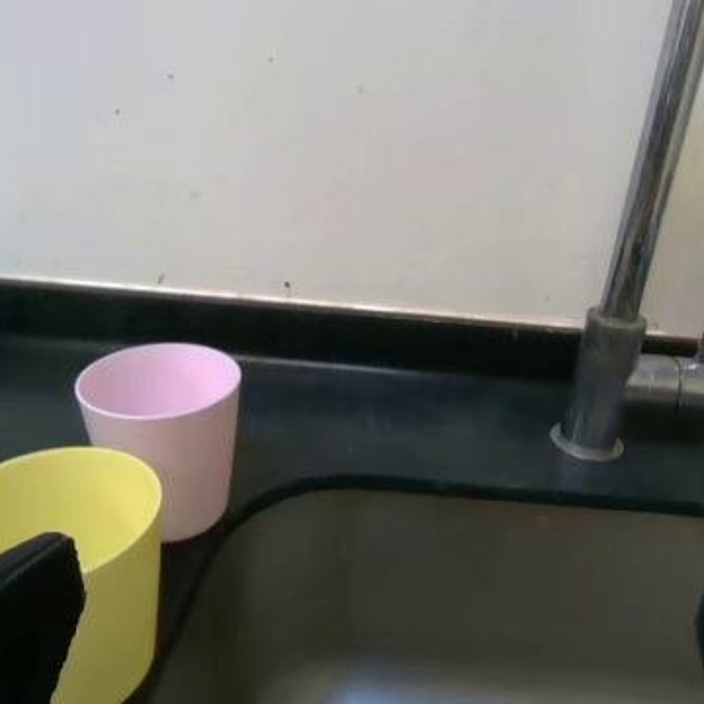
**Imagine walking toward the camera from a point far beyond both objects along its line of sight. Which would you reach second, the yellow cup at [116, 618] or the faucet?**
the yellow cup

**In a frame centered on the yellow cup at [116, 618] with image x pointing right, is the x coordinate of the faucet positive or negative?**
positive

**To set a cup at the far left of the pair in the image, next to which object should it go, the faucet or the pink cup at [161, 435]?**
the pink cup

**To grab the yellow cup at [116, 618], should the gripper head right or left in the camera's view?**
left

